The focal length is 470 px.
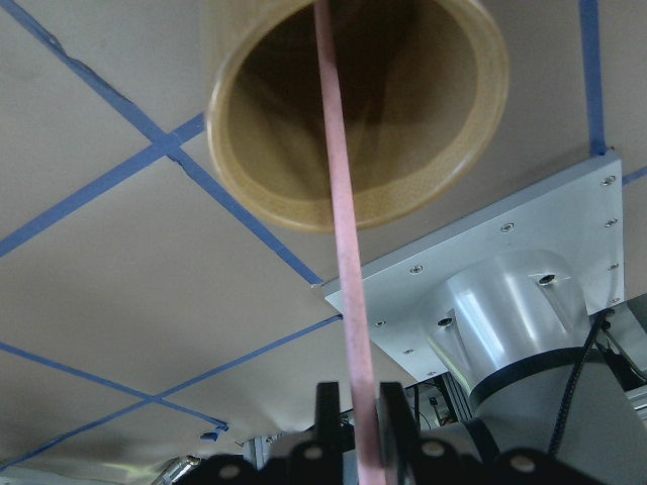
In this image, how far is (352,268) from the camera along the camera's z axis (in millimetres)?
145

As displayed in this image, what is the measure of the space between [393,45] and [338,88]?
0.049 meters

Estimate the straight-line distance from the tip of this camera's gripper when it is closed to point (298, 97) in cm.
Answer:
12.0

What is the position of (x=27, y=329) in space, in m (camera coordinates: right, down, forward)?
(-0.240, 0.070, 0.377)

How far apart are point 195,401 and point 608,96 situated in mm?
492

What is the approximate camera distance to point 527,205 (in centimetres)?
36.4

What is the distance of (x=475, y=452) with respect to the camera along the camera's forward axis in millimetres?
344

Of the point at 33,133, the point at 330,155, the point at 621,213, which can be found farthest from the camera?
the point at 621,213

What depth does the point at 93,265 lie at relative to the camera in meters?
0.334

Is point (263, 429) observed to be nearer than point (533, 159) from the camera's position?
No

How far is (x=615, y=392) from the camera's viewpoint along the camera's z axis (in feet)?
1.181

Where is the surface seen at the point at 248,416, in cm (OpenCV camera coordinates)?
(-9.9, 22.3, 60.3)

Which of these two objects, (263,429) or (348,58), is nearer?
(348,58)

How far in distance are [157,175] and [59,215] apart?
0.229ft

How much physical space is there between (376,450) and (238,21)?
118 mm

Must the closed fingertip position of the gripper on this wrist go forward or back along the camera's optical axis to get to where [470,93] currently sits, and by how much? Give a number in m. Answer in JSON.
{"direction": "back", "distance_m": 0.021}

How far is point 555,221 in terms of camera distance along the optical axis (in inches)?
15.27

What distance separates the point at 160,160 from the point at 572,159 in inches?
11.30

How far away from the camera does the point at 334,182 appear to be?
15.1 cm

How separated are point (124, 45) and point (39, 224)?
0.458 ft

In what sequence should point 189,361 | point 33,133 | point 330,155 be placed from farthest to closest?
point 189,361, point 33,133, point 330,155

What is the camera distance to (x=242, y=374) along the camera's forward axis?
507 mm

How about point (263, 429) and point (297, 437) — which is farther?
point (263, 429)

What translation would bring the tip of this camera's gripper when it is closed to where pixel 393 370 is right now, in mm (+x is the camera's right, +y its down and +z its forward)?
(72, 99, 416)

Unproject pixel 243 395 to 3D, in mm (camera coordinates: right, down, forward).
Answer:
(-97, 179, 551)

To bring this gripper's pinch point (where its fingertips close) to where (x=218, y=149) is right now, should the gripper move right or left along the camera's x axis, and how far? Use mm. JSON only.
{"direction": "left", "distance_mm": 40}

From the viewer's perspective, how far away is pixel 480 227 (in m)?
0.374
